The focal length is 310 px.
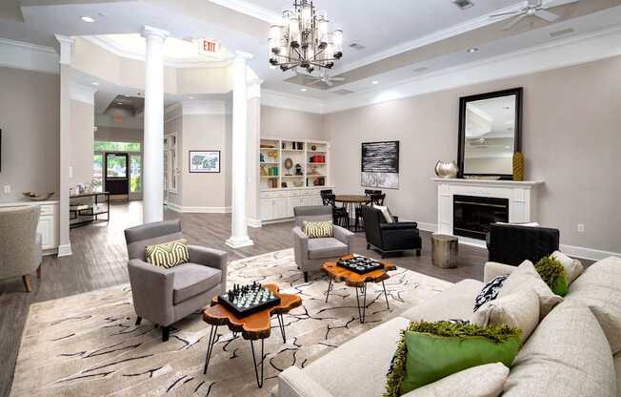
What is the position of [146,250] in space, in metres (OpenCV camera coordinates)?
(-1.64, 0.52, 3.15)

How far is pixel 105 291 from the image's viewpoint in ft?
12.3

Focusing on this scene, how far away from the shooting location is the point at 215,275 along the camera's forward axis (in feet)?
10.3

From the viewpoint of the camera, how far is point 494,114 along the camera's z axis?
6156 millimetres

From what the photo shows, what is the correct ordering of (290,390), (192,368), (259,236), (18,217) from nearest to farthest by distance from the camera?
1. (290,390)
2. (192,368)
3. (18,217)
4. (259,236)

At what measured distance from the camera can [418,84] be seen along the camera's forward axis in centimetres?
747

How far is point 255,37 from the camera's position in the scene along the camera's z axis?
200 inches

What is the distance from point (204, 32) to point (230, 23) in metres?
0.42

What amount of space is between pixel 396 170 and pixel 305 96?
11.8 ft

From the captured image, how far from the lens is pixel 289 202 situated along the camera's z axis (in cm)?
877

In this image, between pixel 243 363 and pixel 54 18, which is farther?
pixel 54 18

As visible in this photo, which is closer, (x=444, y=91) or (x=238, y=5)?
(x=238, y=5)

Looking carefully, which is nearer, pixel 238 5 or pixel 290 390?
pixel 290 390

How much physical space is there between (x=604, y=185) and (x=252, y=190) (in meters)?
6.91

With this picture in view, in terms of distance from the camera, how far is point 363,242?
623 cm

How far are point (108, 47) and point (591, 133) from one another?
10.0 metres

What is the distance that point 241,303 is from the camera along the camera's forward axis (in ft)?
7.37

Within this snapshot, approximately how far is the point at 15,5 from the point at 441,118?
7.63 m

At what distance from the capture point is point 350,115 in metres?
9.27

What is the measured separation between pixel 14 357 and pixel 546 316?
3.56 metres

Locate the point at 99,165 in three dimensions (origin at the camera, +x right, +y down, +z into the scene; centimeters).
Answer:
(-900, -140, 1341)

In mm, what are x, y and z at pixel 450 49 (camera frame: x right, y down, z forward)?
(2553, -2708, 5715)

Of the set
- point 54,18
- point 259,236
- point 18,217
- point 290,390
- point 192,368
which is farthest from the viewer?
point 259,236
